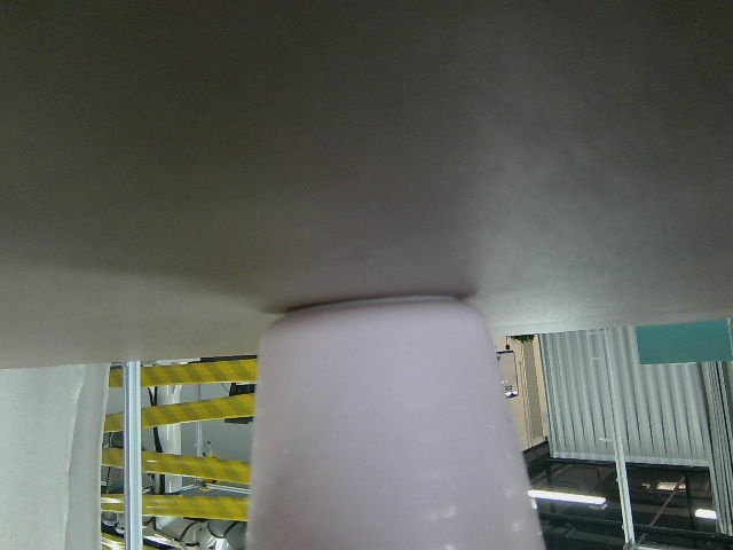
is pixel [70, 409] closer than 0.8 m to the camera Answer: No
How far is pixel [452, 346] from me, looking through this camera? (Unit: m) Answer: Approximately 0.098 m
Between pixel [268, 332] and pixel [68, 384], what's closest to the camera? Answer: Pixel [268, 332]
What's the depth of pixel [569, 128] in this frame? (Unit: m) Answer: Approximately 0.041 m
